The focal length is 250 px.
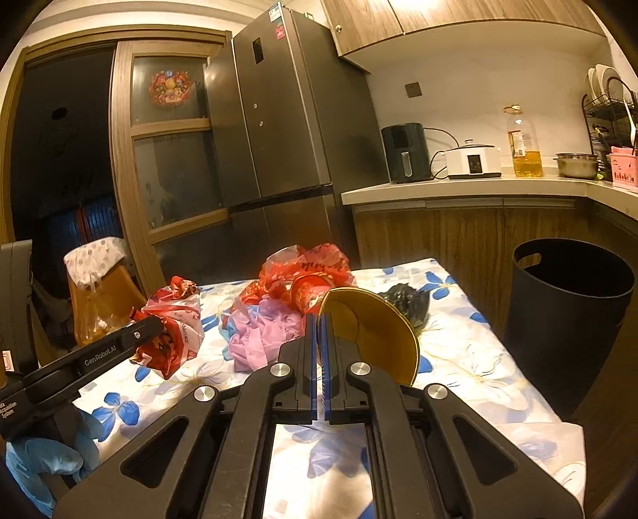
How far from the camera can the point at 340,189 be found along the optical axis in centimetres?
99.8

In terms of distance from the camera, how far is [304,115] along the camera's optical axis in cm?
82.6

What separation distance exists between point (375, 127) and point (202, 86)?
3.770ft

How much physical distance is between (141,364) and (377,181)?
1300mm

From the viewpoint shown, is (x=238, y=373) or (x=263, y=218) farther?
(x=263, y=218)

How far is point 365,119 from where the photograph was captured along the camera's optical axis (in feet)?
3.85

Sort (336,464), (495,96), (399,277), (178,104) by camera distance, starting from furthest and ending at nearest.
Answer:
(178,104) → (495,96) → (399,277) → (336,464)

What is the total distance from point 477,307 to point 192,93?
1.91 metres

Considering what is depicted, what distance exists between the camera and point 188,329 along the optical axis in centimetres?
20.1

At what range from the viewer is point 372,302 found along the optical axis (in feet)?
0.50

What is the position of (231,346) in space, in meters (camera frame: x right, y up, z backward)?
(-0.106, -0.104, -0.277)

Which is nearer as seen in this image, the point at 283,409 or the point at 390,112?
the point at 283,409

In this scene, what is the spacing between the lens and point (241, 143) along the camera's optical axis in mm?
1088

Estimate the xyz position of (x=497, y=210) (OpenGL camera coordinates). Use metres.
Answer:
(0.602, 0.170, -0.654)

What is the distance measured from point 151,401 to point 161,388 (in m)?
0.03

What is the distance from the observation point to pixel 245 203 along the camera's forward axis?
1223 mm

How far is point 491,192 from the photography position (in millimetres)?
637

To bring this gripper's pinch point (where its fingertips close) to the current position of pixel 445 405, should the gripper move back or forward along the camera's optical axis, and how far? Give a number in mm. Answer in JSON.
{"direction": "back", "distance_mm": 73}

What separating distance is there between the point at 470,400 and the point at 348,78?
1394 millimetres

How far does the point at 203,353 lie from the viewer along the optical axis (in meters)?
0.32

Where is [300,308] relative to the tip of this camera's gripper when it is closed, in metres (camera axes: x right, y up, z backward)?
(-0.025, -0.026, -0.199)

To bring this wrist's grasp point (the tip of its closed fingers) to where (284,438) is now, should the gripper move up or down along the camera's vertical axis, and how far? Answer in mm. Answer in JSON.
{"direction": "down", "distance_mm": 124}

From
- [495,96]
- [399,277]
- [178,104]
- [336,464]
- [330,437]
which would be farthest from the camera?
[178,104]

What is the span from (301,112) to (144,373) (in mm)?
948

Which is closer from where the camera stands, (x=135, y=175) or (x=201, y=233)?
(x=135, y=175)

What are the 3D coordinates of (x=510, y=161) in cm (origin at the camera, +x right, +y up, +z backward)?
(100.7, 52.1, -90.8)

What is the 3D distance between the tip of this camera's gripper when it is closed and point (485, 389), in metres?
0.19
